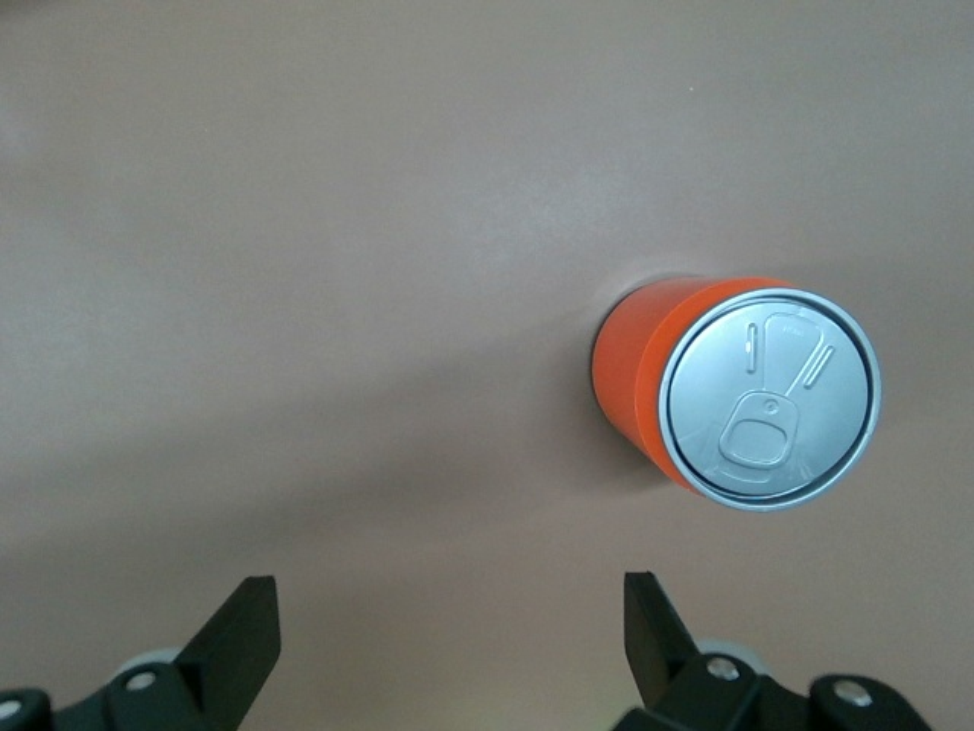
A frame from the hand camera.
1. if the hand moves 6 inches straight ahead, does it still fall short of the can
yes
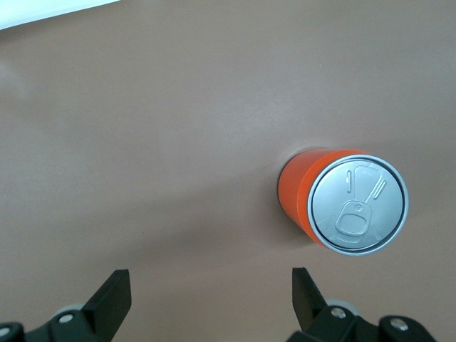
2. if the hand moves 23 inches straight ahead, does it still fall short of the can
no
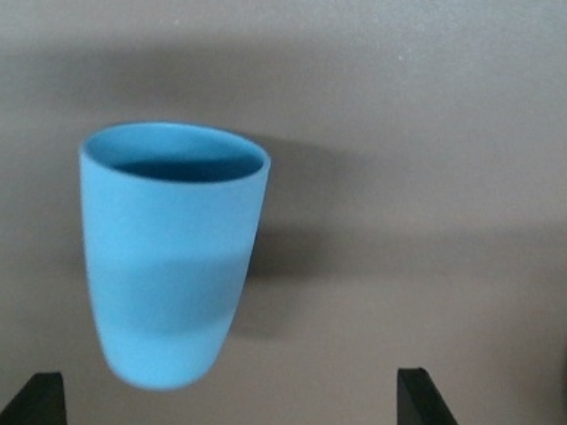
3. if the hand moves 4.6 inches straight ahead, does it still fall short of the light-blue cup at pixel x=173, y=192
no
